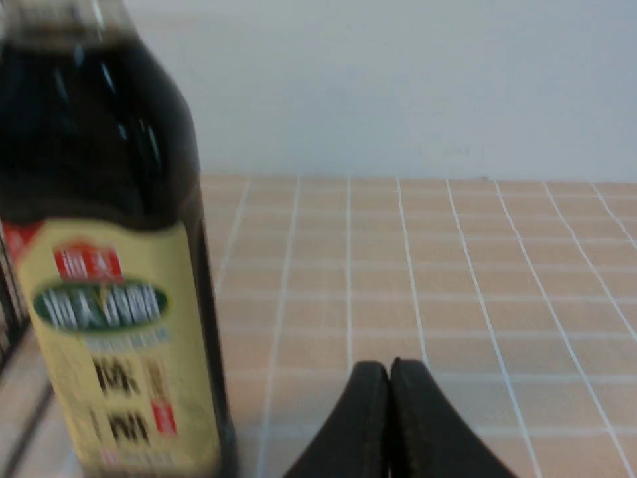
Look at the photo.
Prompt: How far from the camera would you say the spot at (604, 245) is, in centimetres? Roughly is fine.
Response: The spot at (604, 245) sits 51 cm from the camera.

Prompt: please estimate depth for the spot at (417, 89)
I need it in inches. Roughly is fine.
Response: The spot at (417, 89) sits 23 in from the camera.

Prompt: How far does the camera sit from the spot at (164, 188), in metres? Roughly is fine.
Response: The estimated depth of the spot at (164, 188) from the camera is 0.21 m.

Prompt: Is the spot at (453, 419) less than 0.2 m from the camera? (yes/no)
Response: Yes.

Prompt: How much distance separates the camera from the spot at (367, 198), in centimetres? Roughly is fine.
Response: The z-distance from the camera to the spot at (367, 198) is 60 cm.

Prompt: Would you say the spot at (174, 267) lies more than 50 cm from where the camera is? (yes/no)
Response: No.

